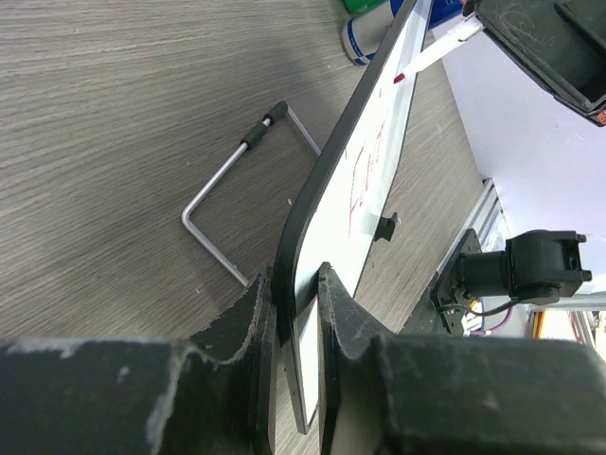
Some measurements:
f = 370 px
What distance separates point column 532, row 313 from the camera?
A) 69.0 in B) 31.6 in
B) 31.6 in
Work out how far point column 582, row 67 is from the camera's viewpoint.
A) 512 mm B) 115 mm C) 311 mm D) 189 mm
D) 189 mm
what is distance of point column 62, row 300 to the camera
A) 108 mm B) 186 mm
B) 186 mm
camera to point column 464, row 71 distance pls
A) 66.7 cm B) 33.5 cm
A) 66.7 cm
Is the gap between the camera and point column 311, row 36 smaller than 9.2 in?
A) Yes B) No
B) No
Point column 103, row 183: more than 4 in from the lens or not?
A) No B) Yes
B) Yes
